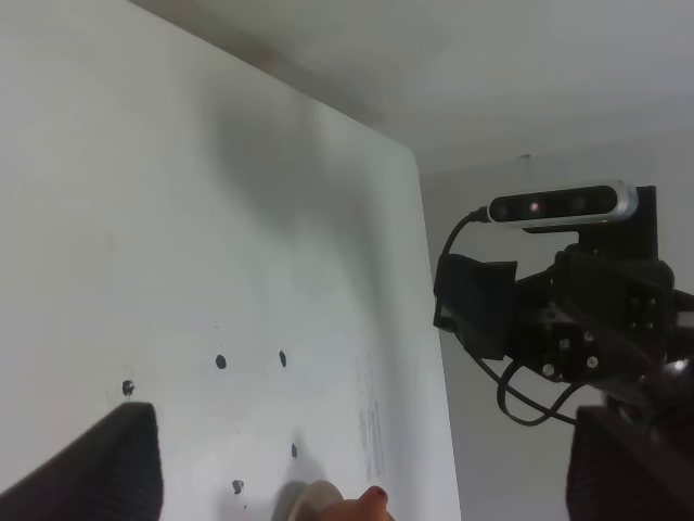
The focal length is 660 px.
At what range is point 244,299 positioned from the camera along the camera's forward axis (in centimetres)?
34.4

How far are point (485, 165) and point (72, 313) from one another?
691 mm

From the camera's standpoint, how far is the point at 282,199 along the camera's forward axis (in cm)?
40.1

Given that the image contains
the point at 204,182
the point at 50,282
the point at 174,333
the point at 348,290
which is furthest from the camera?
the point at 348,290

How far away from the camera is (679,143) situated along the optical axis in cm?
78.7

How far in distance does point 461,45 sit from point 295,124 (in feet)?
0.615

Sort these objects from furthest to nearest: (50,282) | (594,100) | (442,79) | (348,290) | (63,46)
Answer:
(594,100), (442,79), (348,290), (63,46), (50,282)

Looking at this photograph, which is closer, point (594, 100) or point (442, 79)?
point (442, 79)

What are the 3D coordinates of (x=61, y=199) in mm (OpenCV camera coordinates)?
(-105, -21, 247)

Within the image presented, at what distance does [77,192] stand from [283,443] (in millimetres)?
176

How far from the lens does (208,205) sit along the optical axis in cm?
32.9

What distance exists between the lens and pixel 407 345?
0.572 m

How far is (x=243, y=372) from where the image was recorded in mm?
332

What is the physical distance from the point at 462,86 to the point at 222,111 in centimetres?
32.9

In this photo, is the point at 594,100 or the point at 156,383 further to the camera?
the point at 594,100

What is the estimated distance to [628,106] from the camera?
28.07 inches

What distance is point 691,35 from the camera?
57.1 cm

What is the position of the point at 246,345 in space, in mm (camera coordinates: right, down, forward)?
(-51, 46, 339)

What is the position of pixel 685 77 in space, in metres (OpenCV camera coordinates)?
(0.334, -0.176, 0.654)

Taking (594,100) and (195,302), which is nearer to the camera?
(195,302)

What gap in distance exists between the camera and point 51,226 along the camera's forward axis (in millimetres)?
240

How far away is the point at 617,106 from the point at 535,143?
0.352ft

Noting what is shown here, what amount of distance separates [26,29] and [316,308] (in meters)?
0.231
